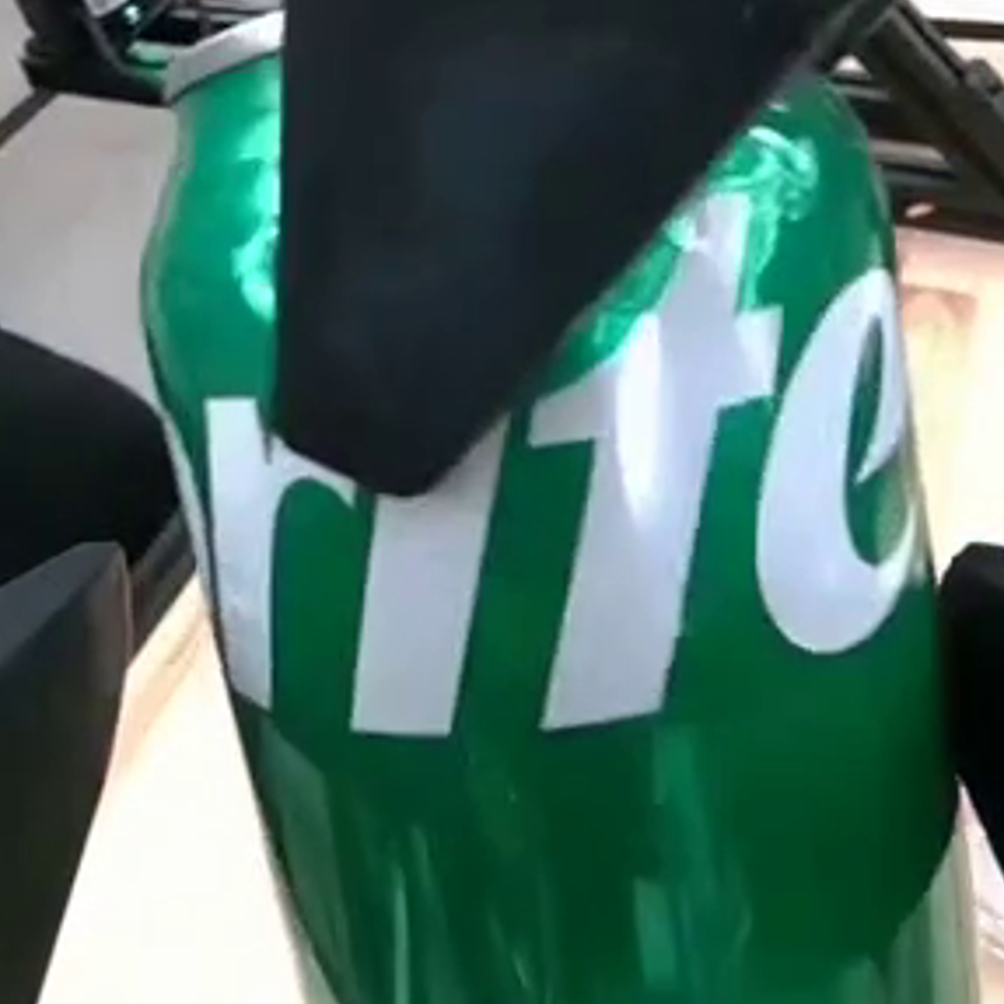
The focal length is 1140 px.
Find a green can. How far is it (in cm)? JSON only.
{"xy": [585, 659], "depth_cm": 7.6}
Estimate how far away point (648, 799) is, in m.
0.079
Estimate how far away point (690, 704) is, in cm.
7.7
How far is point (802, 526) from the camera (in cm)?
7.8
